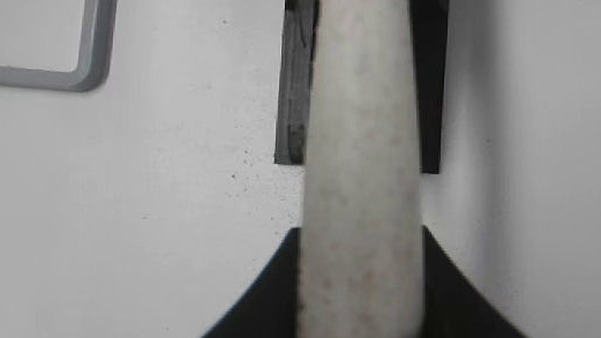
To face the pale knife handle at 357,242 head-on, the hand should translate 0.001 m to the left and 0.029 m up.
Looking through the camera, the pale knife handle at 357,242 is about 0.079 m away.
